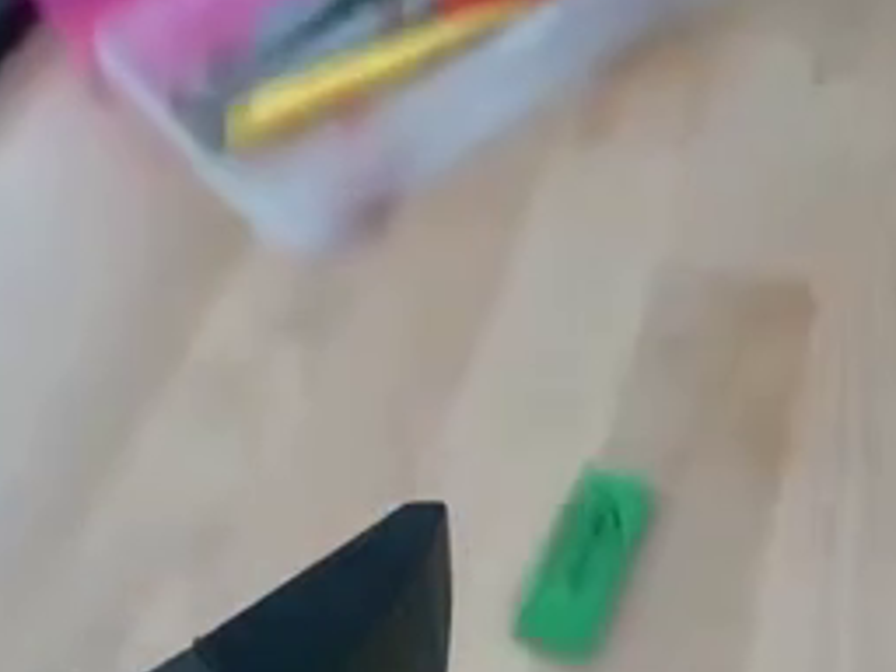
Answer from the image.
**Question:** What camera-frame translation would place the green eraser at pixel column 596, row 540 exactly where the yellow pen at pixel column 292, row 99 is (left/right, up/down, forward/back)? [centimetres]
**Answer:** left by 10.8 cm, up by 13.8 cm, forward by 12.2 cm

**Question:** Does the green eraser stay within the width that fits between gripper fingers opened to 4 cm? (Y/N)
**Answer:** Y

